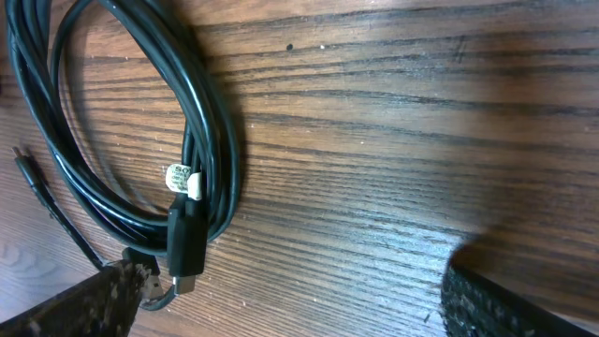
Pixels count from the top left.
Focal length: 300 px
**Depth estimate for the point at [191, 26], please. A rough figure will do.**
11 cm.

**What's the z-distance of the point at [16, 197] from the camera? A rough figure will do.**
24 cm.

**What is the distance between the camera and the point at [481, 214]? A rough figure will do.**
9 cm.

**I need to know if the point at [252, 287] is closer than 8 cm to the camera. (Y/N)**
N.

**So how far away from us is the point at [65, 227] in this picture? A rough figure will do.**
21 cm.

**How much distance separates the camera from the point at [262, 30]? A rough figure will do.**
10 cm.

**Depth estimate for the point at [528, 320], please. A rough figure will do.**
6 cm.

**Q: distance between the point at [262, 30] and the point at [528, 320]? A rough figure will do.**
10 cm.

